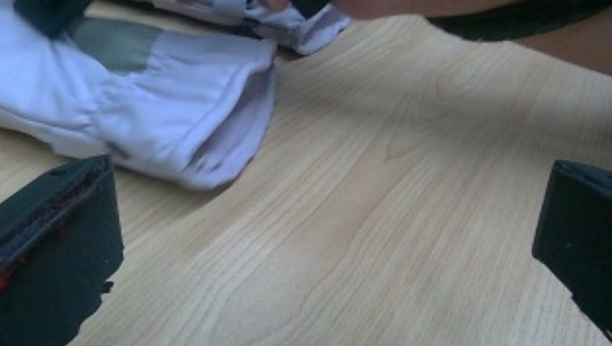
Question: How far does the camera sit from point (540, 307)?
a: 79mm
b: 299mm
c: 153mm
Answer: c

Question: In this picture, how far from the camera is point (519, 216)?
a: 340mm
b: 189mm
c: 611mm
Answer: b

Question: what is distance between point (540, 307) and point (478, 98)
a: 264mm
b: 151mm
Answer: b

